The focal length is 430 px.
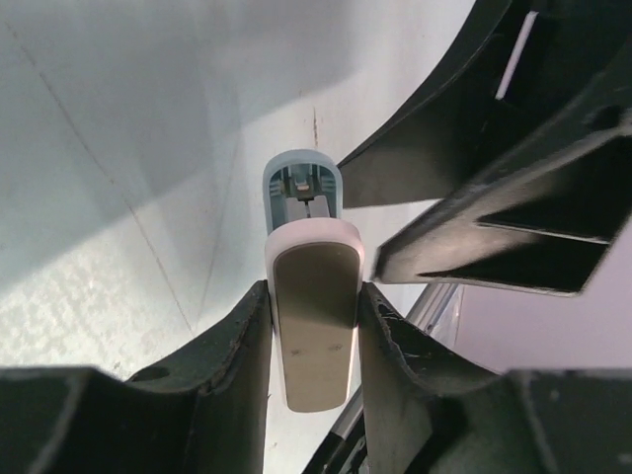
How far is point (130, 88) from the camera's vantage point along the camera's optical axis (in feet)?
0.452

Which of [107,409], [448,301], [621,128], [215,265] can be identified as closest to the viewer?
[107,409]

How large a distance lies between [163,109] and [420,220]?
97 millimetres

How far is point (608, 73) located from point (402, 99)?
0.650 feet

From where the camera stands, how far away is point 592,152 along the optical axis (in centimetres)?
13.4

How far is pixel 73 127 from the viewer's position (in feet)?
0.414

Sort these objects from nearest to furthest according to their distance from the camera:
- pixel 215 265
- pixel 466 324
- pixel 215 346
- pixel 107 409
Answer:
pixel 107 409, pixel 215 346, pixel 215 265, pixel 466 324

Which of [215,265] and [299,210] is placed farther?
[215,265]

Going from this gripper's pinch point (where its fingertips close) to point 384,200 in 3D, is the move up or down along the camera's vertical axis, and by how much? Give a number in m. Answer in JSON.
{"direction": "up", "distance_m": 0.034}

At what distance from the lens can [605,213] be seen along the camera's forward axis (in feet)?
0.460

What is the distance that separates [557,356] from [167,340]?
0.679m

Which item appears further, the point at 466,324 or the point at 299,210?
the point at 466,324

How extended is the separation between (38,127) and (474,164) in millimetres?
166

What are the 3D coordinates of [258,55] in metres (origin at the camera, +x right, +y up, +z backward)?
(-0.025, 0.077, -0.181)

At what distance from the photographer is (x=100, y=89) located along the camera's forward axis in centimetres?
13.0

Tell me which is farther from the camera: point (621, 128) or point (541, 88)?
point (541, 88)

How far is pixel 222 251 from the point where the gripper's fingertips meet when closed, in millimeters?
64

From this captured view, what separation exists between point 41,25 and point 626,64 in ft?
0.535

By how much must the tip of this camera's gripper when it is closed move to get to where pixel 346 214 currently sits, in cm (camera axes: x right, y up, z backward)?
(2.0, 3.3, -13.9)

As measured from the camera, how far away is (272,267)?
12.2cm

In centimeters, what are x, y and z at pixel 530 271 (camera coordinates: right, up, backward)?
(7.9, -1.3, -15.5)

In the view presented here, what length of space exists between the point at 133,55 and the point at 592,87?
5.60 inches

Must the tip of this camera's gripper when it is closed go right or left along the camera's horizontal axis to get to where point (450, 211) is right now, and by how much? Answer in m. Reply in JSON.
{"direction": "right", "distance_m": 0.042}

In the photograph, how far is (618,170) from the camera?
0.445 feet

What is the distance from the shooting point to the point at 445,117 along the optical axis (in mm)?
172

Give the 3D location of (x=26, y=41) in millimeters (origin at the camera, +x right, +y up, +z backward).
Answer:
(-76, 51, -111)

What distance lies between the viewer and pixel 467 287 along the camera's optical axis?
70.5cm
